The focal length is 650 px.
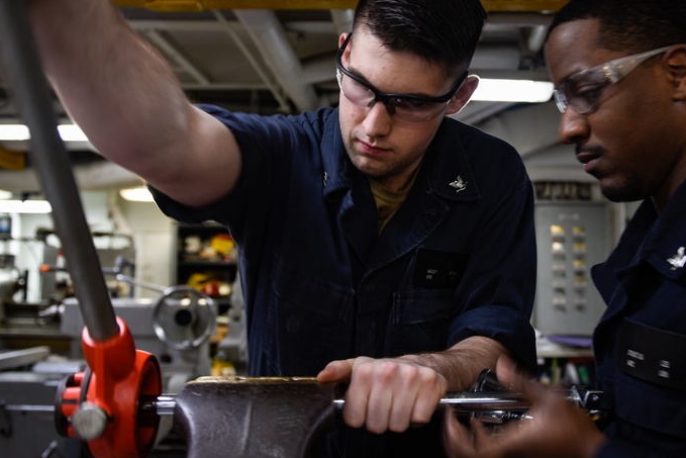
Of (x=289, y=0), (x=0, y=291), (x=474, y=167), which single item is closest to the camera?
(x=474, y=167)

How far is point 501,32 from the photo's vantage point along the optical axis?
4.17 m

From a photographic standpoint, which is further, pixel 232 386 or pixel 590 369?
pixel 590 369

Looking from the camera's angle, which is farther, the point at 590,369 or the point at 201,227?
the point at 201,227

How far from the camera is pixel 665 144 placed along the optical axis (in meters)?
1.07

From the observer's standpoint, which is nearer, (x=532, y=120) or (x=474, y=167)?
(x=474, y=167)

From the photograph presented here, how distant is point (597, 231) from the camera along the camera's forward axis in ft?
19.2

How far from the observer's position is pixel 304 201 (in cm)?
128

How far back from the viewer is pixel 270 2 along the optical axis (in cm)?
262

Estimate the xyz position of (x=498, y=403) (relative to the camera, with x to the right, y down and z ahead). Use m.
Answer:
(0.21, 0.23, 0.86)

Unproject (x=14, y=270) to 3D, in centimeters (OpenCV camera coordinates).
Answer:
(-421, 53, 866)

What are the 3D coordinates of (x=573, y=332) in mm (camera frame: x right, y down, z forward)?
(2073, 926, 5763)

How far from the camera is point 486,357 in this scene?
116 cm

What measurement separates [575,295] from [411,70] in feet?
16.6

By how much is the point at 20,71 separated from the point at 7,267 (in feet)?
25.5

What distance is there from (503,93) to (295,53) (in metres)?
1.42

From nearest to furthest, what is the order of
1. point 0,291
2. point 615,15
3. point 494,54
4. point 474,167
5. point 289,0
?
point 615,15
point 474,167
point 289,0
point 494,54
point 0,291

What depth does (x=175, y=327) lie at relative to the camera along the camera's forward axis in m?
3.78

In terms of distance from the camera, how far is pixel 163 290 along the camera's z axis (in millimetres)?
3925

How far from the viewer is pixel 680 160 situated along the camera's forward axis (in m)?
1.07

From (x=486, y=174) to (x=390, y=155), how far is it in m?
0.27

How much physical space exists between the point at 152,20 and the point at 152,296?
605cm

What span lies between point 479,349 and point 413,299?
177mm
